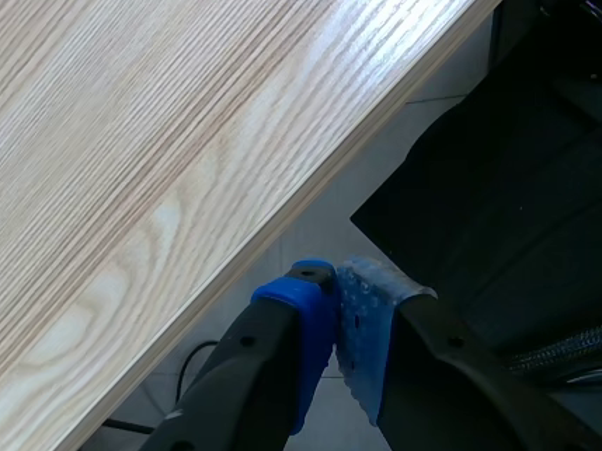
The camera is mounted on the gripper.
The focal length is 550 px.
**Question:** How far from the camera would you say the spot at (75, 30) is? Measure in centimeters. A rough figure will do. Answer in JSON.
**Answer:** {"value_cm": 23}

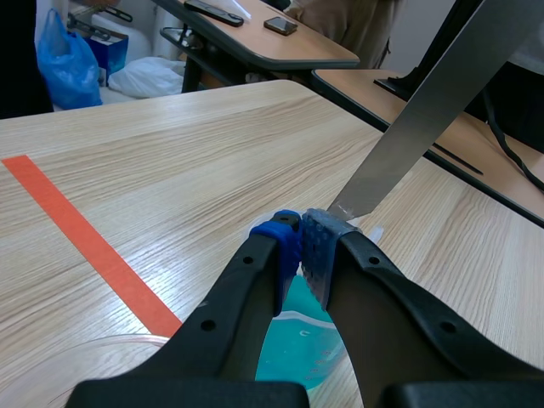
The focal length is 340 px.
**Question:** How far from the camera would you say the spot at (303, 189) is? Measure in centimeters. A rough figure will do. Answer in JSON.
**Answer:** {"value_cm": 41}

